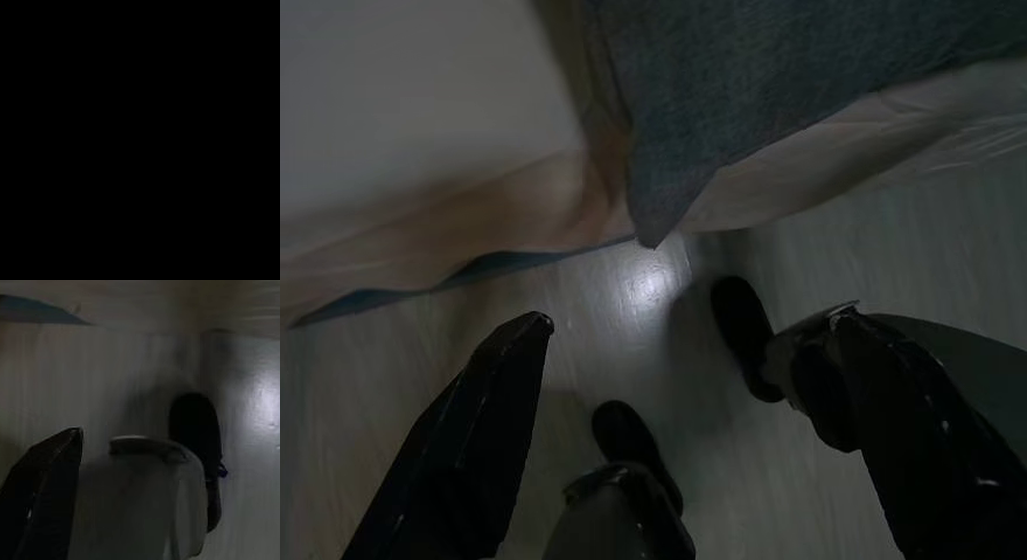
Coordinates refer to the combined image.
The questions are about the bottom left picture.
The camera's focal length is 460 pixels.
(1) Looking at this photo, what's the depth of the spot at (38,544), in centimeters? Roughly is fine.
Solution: 8 cm
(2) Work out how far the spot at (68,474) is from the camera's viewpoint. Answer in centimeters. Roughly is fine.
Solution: 10 cm
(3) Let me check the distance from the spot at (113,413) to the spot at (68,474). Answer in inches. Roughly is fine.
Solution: 22 in
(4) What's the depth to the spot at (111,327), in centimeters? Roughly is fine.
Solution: 63 cm
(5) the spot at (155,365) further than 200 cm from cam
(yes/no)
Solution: no
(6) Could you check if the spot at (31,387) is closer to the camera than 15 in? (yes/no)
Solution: no
